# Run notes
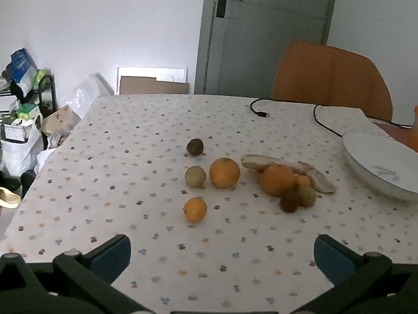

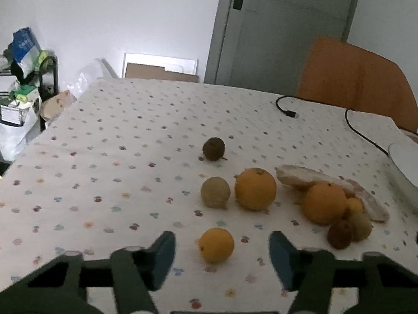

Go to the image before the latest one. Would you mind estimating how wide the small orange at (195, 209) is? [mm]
25mm
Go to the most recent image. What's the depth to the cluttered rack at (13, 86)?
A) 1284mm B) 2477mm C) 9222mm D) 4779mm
A
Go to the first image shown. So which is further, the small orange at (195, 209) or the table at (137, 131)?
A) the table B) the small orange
A
